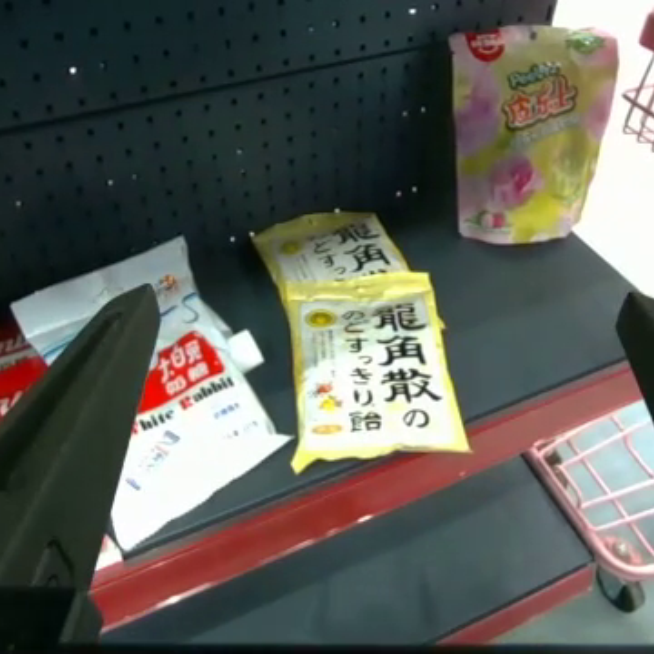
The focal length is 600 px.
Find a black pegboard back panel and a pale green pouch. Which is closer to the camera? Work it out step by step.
Black pegboard back panel: pixel (95, 126), depth ≈ 49.7 cm
Pale green pouch: pixel (531, 135), depth ≈ 58.0 cm
Compare the depths: 49.7 < 58.0
Closer to the camera: black pegboard back panel
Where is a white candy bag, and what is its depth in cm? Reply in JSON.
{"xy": [177, 393], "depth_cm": 45.4}
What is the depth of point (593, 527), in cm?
83.8
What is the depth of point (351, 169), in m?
0.633
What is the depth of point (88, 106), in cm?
48.5
